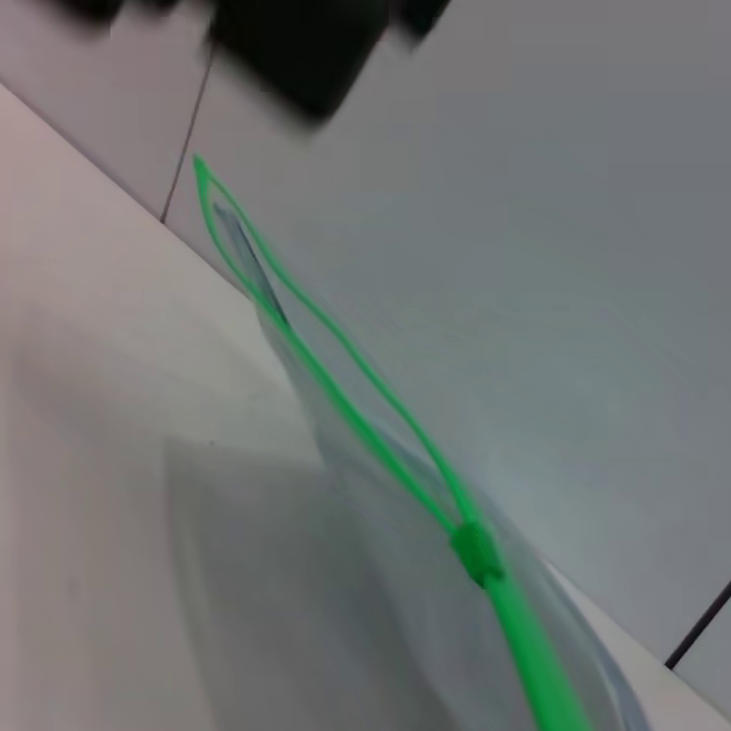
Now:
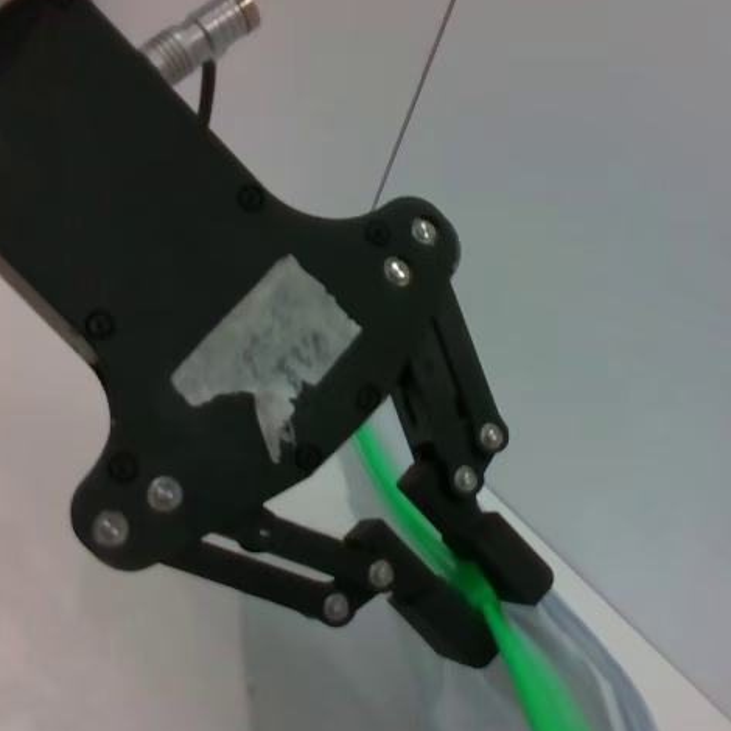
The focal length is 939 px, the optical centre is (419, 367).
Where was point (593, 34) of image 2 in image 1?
out of view
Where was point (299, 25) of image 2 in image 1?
out of view
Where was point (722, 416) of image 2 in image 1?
[562, 284]
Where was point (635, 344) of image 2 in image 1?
[476, 215]
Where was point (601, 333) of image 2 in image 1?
[442, 206]
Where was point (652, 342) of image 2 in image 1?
[493, 213]
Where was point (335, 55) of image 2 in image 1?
out of view
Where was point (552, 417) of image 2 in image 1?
[398, 298]
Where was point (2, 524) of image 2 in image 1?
out of view
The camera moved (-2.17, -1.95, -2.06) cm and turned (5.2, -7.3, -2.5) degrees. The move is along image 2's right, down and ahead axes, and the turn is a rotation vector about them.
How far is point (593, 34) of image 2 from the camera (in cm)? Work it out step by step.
In image 1: out of view, so can't triangulate
Depth ~ 50.9 cm
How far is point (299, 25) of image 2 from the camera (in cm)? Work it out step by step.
In image 1: out of view, so can't triangulate
Depth ~ 69.5 cm
